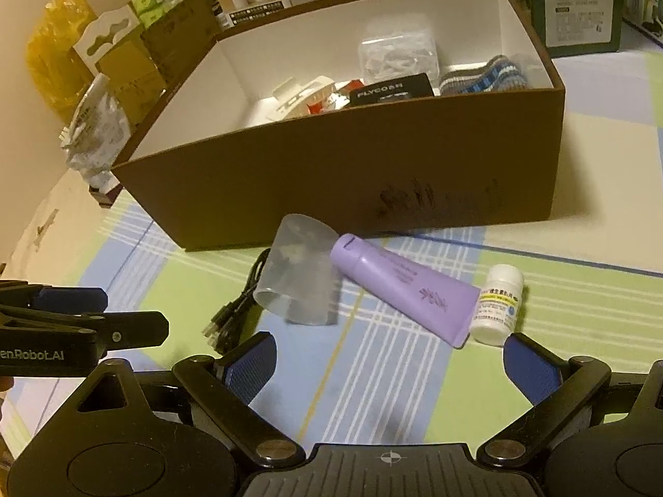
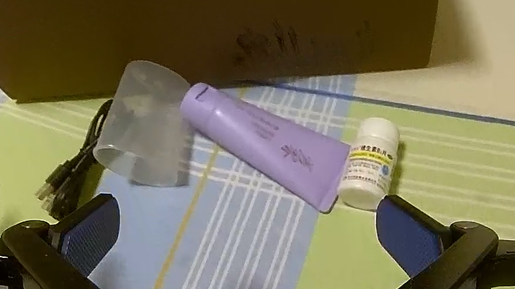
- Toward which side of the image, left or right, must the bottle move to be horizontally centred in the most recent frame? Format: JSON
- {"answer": "left"}
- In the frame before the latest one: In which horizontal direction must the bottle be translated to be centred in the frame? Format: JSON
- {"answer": "left"}
